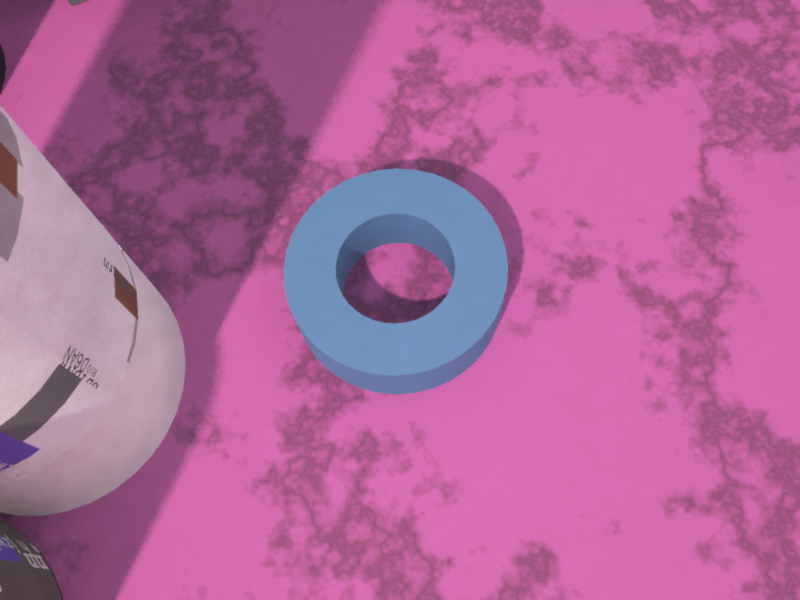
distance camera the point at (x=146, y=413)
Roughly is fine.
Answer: About 21 cm.
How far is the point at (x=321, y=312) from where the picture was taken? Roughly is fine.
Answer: Close to 22 cm.
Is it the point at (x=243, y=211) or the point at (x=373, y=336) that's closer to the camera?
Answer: Should be the point at (x=373, y=336).
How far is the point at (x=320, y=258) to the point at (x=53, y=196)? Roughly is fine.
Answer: It comes to 8 cm.
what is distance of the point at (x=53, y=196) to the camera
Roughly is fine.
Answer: 16 cm.
